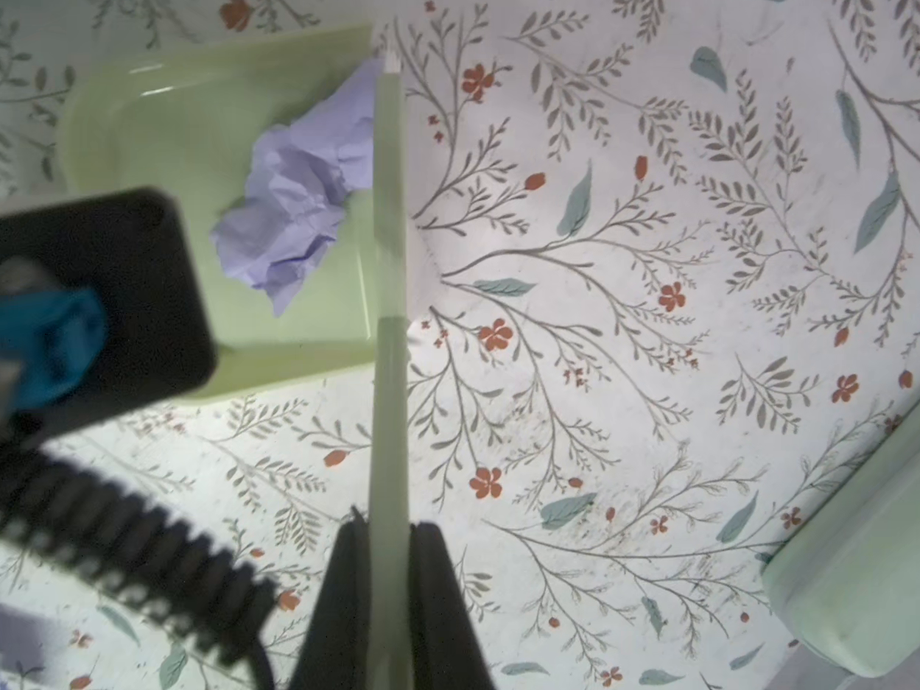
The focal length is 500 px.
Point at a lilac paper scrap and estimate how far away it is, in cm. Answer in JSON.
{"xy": [311, 159], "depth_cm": 18.7}
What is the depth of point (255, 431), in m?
0.228
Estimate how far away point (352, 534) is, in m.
0.086
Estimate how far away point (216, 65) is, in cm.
18.7
